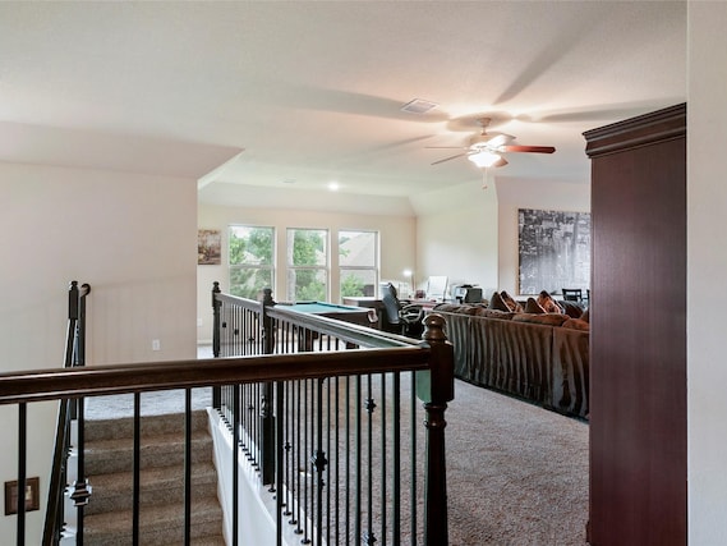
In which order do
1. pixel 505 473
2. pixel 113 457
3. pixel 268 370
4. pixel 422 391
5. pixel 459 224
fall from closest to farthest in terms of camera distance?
pixel 268 370 → pixel 422 391 → pixel 505 473 → pixel 113 457 → pixel 459 224

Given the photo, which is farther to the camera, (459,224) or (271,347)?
(459,224)

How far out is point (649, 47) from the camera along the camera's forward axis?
2884 millimetres

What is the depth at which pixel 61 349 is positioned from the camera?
4633 millimetres

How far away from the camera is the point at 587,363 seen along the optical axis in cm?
372

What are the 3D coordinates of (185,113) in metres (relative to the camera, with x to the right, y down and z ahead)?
(-1.56, -1.40, 4.04)

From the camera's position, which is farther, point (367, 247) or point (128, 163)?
point (367, 247)

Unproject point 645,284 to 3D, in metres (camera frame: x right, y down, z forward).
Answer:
(1.04, 0.04, 1.72)

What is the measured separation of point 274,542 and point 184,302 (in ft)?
11.5

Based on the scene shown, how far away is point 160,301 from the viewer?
5194mm

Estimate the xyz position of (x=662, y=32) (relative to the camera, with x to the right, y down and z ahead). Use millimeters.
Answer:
(1730, -1391, 2692)

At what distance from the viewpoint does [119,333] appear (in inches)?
197

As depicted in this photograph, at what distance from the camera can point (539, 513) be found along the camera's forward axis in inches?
89.4

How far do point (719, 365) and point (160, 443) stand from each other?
3770 millimetres

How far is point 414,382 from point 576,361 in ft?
9.93

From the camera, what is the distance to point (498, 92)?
3605mm

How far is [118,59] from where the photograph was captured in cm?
298

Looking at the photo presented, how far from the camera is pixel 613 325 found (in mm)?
1851

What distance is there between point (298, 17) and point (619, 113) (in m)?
3.12

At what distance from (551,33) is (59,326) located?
16.5 ft

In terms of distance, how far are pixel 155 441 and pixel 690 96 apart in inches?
158

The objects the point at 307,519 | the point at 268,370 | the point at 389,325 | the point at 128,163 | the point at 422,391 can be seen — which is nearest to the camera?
the point at 268,370

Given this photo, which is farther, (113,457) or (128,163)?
(128,163)
